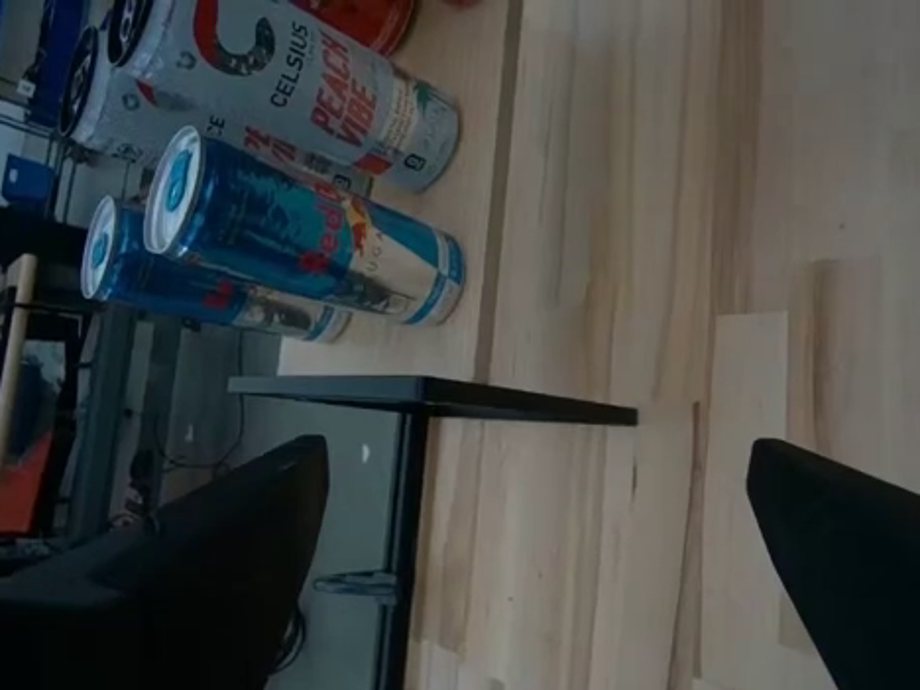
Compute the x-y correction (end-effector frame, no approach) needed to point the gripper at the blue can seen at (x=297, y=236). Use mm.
86 millimeters to the left and 15 millimeters up
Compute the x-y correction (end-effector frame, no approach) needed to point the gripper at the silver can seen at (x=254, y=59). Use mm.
104 millimeters to the left and 82 millimeters up
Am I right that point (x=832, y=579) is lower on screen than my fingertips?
yes
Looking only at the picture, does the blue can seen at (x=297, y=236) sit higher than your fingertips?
yes
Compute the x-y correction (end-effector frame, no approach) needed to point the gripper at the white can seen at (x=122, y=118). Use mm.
179 millimeters to the left and 61 millimeters up
